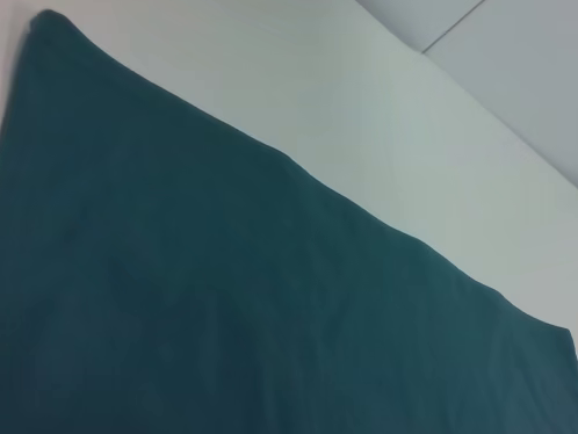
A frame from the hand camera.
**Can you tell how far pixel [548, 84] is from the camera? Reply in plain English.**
90.9 cm, roughly.

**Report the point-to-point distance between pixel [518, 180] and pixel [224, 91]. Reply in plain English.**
Just about 48.9 cm.

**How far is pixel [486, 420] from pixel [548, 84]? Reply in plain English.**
About 56.9 cm apart.

